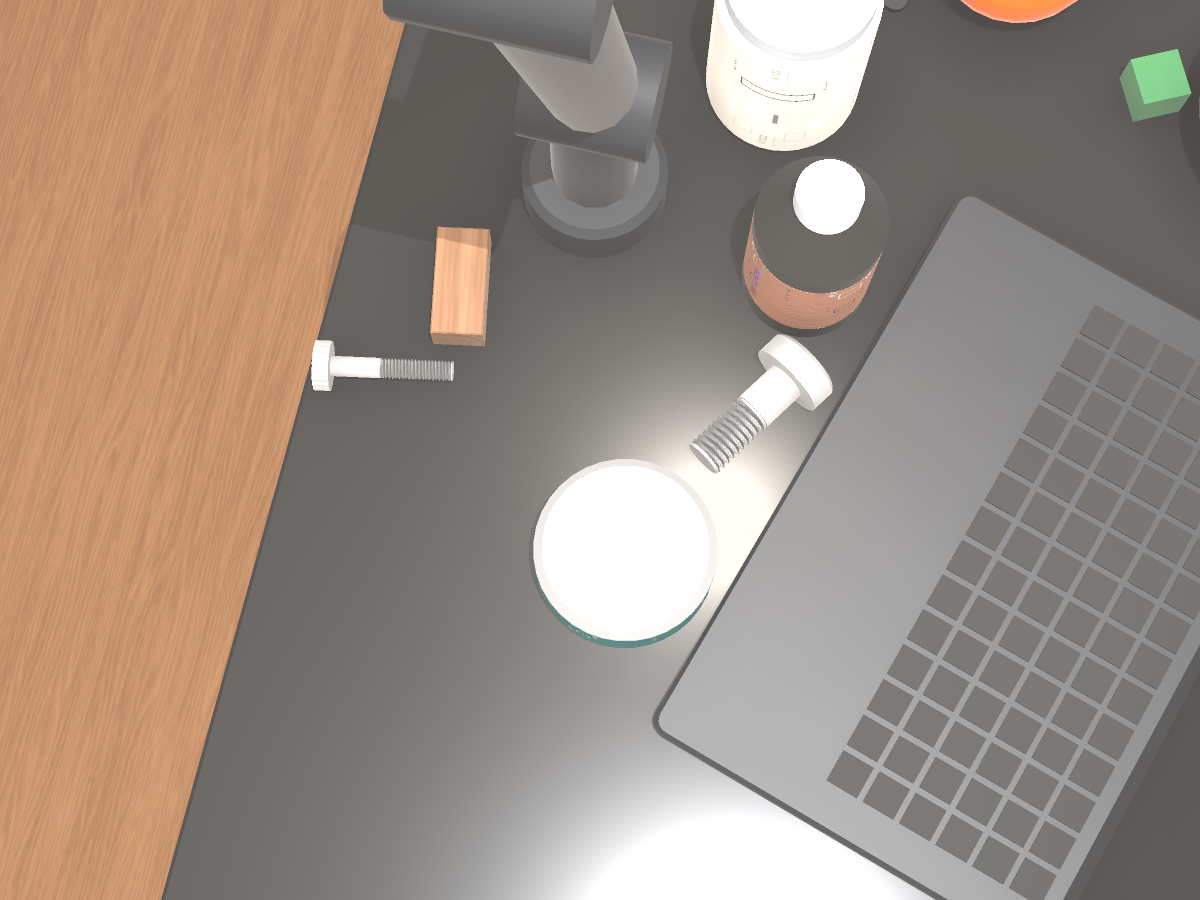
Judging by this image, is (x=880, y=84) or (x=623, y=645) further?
(x=880, y=84)

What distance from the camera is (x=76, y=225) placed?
1767mm

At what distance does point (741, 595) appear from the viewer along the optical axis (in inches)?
40.04

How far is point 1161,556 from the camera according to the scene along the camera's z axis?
1.02 m

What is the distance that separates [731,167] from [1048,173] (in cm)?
15.6

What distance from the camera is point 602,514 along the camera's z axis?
100.2 cm

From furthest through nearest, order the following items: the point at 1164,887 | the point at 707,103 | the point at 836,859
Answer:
the point at 707,103
the point at 836,859
the point at 1164,887

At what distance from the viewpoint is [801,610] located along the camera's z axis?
39.97 inches

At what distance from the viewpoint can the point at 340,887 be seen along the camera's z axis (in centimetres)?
100.1

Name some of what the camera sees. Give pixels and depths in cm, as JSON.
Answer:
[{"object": "laptop", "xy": [983, 590], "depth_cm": 101.7}, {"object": "block", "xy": [461, 286], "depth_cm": 103.9}]

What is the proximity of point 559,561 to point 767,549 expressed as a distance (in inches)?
3.95

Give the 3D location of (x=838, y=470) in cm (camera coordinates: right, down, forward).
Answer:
(11.3, 1.0, 102.9)

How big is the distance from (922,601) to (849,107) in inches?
9.53

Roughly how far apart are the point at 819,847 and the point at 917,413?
0.21m

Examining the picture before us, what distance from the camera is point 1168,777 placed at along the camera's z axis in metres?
0.98

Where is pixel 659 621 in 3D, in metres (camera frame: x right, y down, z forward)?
(0.027, 0.078, 0.991)

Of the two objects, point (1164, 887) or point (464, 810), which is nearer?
point (1164, 887)

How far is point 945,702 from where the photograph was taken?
1.00 m
